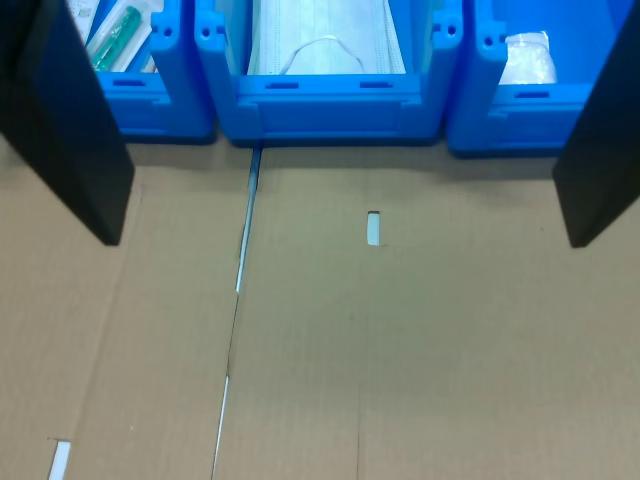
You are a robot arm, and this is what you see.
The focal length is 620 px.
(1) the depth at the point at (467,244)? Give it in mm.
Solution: 392
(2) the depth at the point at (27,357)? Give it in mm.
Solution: 354
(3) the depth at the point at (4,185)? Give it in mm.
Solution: 425
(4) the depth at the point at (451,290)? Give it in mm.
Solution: 374
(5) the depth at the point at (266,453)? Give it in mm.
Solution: 321
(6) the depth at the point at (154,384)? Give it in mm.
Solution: 343
